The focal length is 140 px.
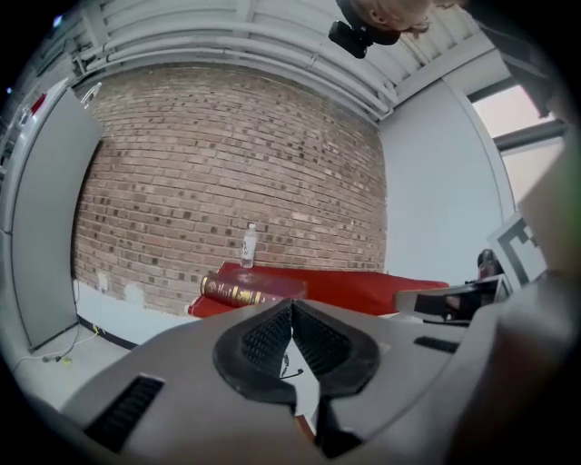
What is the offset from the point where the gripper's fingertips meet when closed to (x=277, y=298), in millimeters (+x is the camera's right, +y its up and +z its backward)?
(-30, -67, -124)

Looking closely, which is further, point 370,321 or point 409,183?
point 409,183

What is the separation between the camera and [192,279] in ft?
2.207

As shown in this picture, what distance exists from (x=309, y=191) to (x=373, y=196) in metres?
0.738

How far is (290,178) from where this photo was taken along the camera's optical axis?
0.913 metres

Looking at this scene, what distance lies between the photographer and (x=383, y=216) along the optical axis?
49.29 inches

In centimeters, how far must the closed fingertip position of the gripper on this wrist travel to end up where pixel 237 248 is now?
73.7

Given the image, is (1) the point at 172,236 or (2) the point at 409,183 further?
(2) the point at 409,183

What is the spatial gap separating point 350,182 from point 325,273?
2.703ft

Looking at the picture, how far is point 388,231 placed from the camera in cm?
125.0

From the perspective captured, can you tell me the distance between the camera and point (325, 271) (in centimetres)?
93.0

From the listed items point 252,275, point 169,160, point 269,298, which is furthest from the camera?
point 169,160

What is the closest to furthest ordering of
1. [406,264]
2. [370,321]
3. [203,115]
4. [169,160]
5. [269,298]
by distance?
[370,321] < [269,298] < [169,160] < [203,115] < [406,264]

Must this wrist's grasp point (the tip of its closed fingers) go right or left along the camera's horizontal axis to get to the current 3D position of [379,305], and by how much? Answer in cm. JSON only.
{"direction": "right", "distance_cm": 25.9}

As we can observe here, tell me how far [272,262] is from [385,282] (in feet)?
2.237

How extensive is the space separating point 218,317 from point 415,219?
1.543m

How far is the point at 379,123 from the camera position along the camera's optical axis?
141.0 cm

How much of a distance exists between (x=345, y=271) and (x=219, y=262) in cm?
92.3

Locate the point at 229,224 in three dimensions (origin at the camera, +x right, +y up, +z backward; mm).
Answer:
(-352, 44, -765)

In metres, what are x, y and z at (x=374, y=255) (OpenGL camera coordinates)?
(0.812, -0.224, -1.176)

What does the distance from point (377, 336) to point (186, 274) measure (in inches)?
35.59

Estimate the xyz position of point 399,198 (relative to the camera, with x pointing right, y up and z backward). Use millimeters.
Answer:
(1140, 349, -1169)

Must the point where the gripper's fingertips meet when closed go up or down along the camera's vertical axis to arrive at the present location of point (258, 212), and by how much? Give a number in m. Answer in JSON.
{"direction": "up", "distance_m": 0.178}

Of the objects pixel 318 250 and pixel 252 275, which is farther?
pixel 318 250

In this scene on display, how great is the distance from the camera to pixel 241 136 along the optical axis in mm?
806

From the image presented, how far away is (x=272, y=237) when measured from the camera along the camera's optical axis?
851 mm

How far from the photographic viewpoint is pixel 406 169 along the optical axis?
1.109 m
